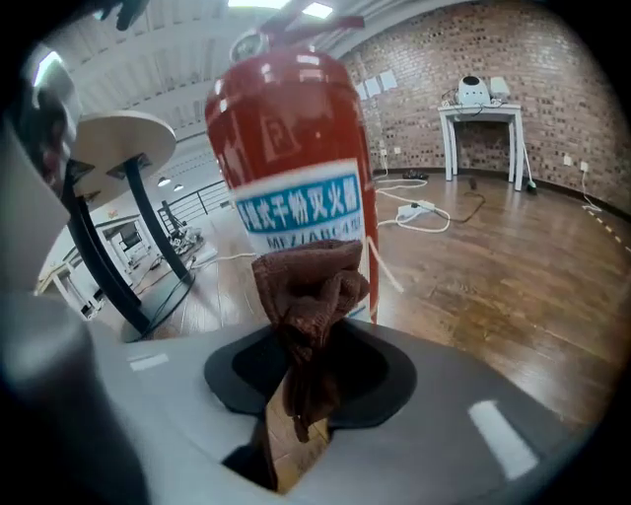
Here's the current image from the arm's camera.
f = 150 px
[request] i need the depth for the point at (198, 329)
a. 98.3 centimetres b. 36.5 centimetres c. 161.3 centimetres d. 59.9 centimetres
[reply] b
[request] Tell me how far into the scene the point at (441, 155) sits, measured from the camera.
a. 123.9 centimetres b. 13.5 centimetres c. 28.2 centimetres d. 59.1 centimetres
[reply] a
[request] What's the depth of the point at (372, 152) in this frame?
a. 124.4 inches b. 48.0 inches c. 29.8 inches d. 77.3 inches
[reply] d
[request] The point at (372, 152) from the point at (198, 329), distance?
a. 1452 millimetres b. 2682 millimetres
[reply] b
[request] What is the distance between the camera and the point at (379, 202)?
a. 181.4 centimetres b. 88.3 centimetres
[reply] b
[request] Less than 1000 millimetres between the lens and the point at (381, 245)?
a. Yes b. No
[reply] a
